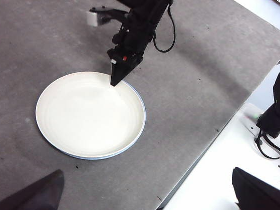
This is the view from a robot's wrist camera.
distance left right from fingers to the white plate at x=87, y=115? A rough figure will do.

left by 13 centimetres

distance left right from fingers to the white platform at x=220, y=190? A rough figure will do.

right by 14 centimetres

Ignoring left-right and up-down, how far ahead of the fingers along the tool axis is the white platform at x=220, y=190? A rough figure will do.

27 centimetres

Forward distance along the approach axis, fingertips to the white plate at x=87, y=115? A rough figure will do.

34 centimetres

